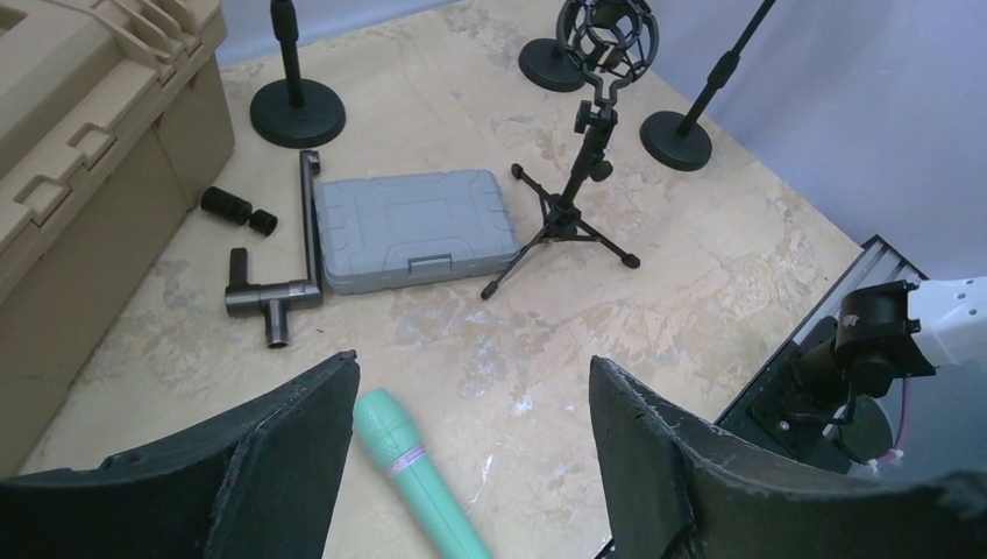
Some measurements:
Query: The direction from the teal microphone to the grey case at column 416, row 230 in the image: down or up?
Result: up
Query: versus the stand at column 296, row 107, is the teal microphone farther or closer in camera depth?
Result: closer
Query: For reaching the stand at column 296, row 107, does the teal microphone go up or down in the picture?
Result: up
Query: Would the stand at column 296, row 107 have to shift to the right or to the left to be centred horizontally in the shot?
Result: right
